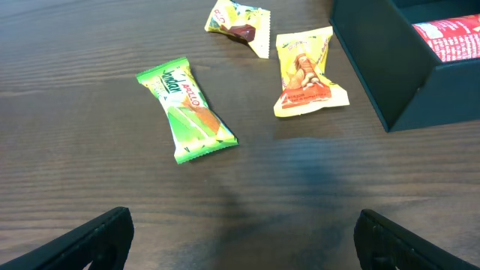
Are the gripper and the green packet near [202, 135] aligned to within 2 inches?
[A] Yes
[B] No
[A]
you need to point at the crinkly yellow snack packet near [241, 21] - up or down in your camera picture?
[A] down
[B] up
[B]
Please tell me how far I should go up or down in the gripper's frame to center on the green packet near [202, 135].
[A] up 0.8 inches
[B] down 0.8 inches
[B]
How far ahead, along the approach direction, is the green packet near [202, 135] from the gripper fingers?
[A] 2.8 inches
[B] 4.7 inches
[B]
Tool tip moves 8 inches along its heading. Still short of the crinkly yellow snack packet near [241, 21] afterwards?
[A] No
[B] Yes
[B]
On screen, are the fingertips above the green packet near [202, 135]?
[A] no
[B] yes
[A]
